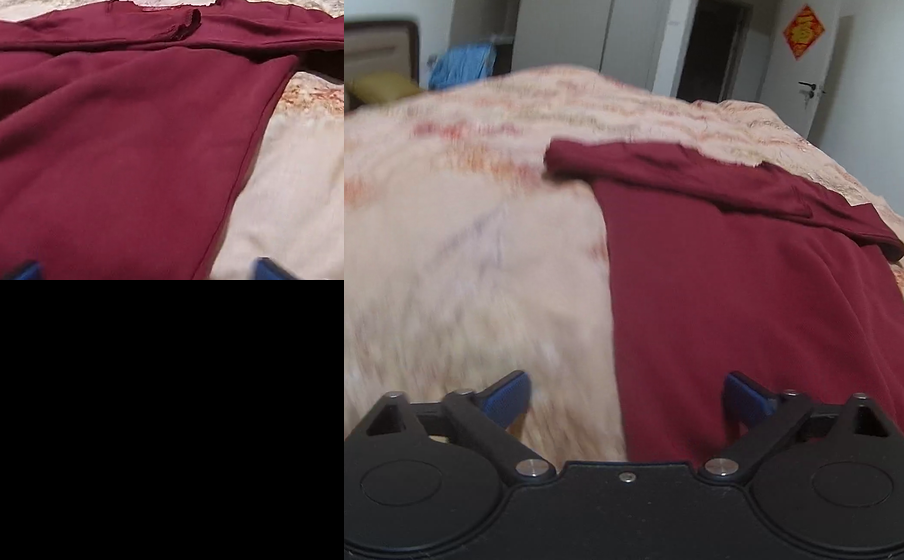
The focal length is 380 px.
What is the true 3D distance from the maroon shirt at column 61, row 147 to the spot at pixel column 161, row 211? 7.6 centimeters
What is the true 3D distance from the spot at pixel column 16, row 107 to the spot at pixel column 141, row 237? 14.6 centimeters
What is the true 3D distance from the spot at pixel column 204, row 24 to the spot at pixel column 161, row 90? 18.3 centimeters
What is the true 3D distance from the spot at pixel column 231, row 276 to the spot at pixel column 114, row 175? 7.9 centimeters
Say the depth of the maroon shirt at column 61, row 147. 21.0 centimeters
